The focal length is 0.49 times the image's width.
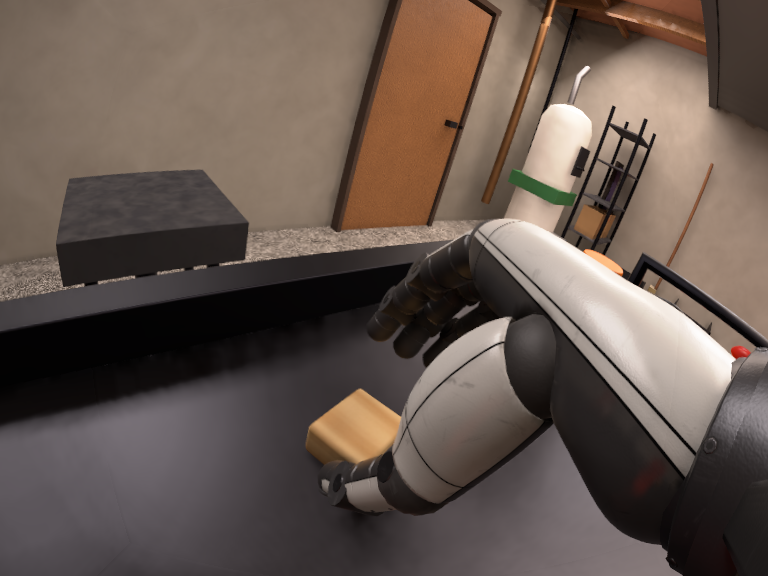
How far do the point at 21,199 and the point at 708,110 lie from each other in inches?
234.24

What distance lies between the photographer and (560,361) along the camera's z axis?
0.288ft

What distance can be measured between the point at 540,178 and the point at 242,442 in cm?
361.2

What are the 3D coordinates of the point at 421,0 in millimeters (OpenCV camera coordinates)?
(279, -2143, 2227)

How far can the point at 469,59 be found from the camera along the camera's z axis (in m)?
2.847

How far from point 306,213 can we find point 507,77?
258.0 cm

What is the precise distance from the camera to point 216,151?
2109 millimetres

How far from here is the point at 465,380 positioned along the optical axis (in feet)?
0.335

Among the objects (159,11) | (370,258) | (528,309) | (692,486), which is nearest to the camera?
(692,486)

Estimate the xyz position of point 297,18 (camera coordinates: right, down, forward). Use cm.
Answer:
(-54.4, -169.6, 190.5)

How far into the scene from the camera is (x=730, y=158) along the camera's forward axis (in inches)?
104.55

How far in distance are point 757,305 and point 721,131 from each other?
75.98 inches

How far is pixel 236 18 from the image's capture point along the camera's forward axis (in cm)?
168.2

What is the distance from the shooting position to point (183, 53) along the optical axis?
63.81 inches

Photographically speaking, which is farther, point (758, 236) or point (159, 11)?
point (758, 236)

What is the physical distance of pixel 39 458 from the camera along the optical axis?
0.148 metres

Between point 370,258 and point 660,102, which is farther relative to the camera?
point 660,102

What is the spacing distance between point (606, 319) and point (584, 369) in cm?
1.4

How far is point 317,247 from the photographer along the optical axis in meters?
2.676

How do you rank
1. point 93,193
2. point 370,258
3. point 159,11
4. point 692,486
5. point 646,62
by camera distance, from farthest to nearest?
point 646,62 → point 159,11 → point 93,193 → point 370,258 → point 692,486

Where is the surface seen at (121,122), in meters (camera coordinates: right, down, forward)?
(-1.471, -0.927, 1.608)

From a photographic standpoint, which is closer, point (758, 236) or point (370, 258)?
point (370, 258)

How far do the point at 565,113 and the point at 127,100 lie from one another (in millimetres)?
3451
